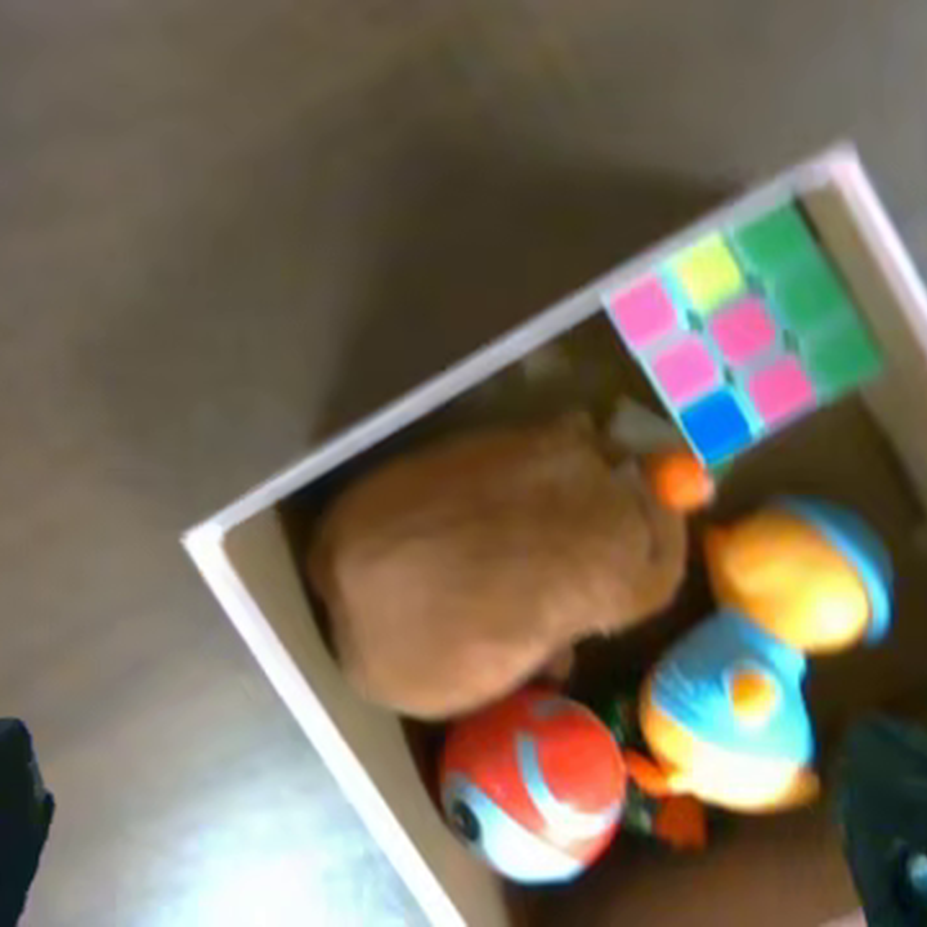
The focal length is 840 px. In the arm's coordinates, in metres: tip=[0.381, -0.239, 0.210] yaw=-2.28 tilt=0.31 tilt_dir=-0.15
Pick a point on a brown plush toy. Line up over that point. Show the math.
Brown plush toy: at (500, 549)
Spot straight below the gripper: (529, 486)
Gap right in the picture ≈ -0.008 m
Gap up in the picture ≈ -0.017 m
Picture right, in the arm's axes = (cos(yaw), sin(yaw)) = (cos(-2.28), sin(-2.28)) = (-0.651, -0.759)
Picture up, in the arm's axes = (-sin(yaw), cos(yaw)) = (0.759, -0.651)
Move = gap right × picture right + gap up × picture up = -0.008 × (-0.651, -0.759) + (-0.017) × (0.759, -0.651) = (-0.008, 0.017) m
New position = tip + move = (0.381, -0.239) + (-0.008, 0.017) = (0.373, -0.222) m
Distance to move = √((-0.008)² + 0.017²) = 0.019 m
Lined up to begin with (within 0.02 m)? 0.019 < 0.02, so yes
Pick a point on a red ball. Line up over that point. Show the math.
Red ball: at (534, 781)
Spot straight below the gripper: (529, 486)
Gap right in the picture ≈ 0.004 m
Gap up in the picture ≈ -0.088 m
Picture right, in the arm's axes = (cos(yaw), sin(yaw)) = (cos(-2.28), sin(-2.28)) = (-0.651, -0.759)
Picture up, in the arm's axes = (-sin(yaw), cos(yaw)) = (0.759, -0.651)
Move = gap right × picture right + gap up × picture up = 0.004 × (-0.651, -0.759) + (-0.088) × (0.759, -0.651) = (-0.069, 0.054) m
New position = tip + move = (0.381, -0.239) + (-0.069, 0.054) = (0.312, -0.185) m
Distance to move = √((-0.069)² + 0.054²) = 0.088 m
Lined up to begin with (within 0.02 m)? 0.088 ≥ 0.02, so no
